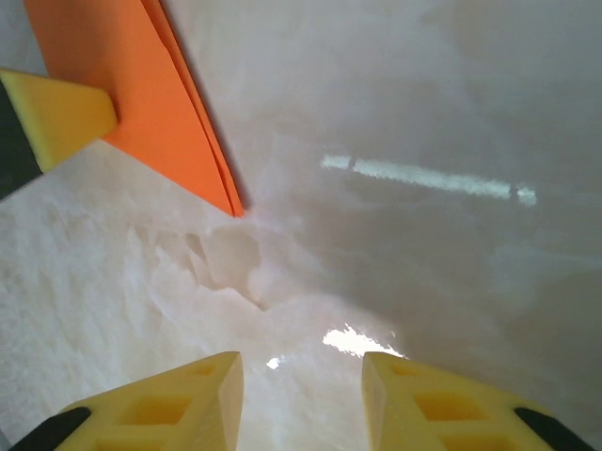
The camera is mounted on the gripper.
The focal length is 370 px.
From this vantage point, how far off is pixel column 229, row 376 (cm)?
8.0
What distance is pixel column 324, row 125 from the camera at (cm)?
10.3
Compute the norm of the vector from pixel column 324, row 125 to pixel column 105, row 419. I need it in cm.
8.3
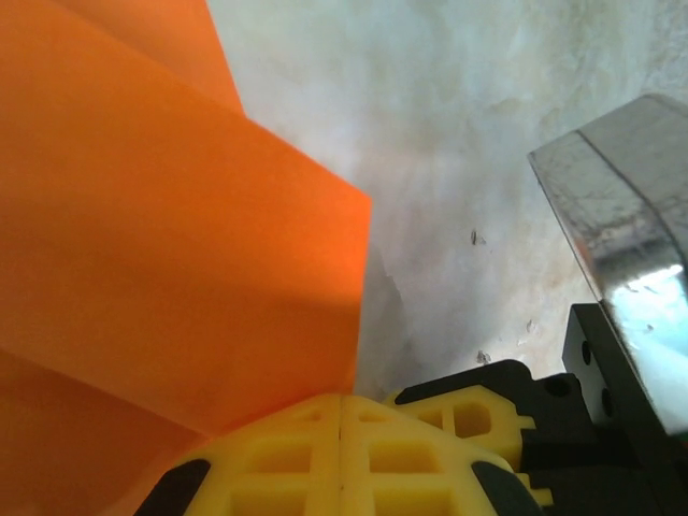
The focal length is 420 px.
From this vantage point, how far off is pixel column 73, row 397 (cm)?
7.1
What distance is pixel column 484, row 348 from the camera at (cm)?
17.8
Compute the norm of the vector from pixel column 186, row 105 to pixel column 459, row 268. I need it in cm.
10.9
